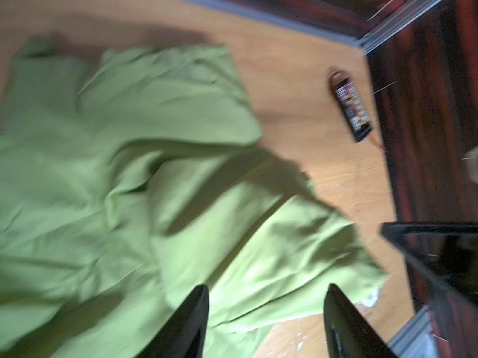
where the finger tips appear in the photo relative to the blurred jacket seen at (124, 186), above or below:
below
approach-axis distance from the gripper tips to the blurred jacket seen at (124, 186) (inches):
5.1
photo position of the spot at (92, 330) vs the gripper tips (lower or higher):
lower
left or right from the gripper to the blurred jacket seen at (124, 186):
left
